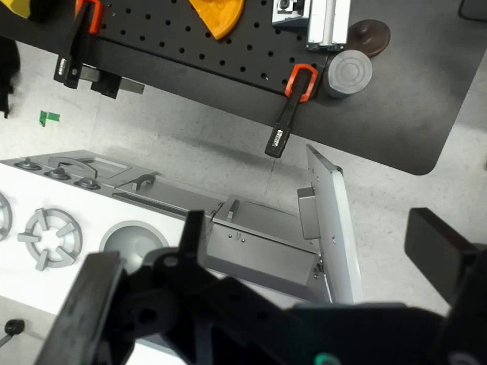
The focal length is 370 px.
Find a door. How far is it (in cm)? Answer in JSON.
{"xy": [340, 227], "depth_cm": 33.9}
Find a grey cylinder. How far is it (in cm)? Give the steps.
Location: (348, 73)
Endpoints: (334, 56), (358, 92)
Apparent span = √((358 − 334)² + (92 − 56)²) = 43 px
Real span ≈ 4.4 cm
Depth = focal length × real span / apparent span = 370 × 4.4 / 43 = 37.9 cm
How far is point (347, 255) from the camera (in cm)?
32.4
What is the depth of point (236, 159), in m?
1.218
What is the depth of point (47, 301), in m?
0.862
